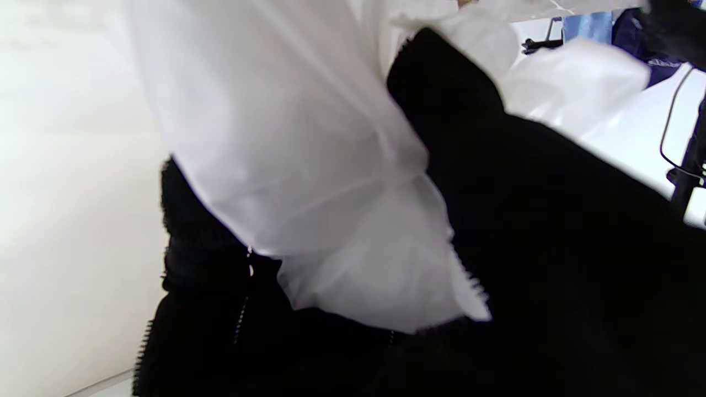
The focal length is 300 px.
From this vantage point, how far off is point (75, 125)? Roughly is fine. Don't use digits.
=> Thirty-five centimetres
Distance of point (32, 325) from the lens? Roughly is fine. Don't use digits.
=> Thirty-six centimetres
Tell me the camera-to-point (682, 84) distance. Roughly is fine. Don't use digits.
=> Ninety-one centimetres
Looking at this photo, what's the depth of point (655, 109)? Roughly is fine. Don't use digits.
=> Ninety-six centimetres
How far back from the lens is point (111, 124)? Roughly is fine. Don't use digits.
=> Thirty-seven centimetres
